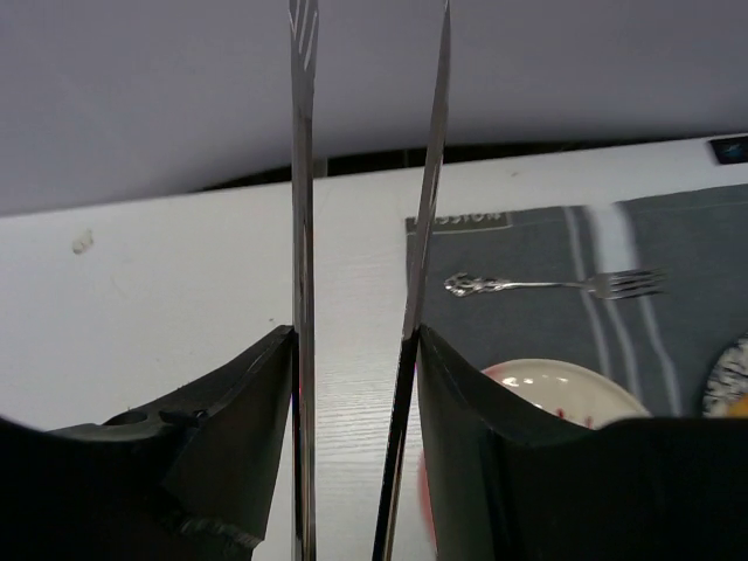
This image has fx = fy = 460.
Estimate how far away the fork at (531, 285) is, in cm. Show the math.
Actual size ~ 20.1 cm
Opposite edges: (445, 287), (660, 283)
Apparent size = sqrt((660 - 445)**2 + (287 - 283)**2) = 215 px
Distance = focal length * actual size / apparent size = 460 * 20.1 / 215 = 43.0 cm
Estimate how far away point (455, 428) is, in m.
0.082
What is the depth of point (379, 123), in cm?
50.1
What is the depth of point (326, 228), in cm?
50.3
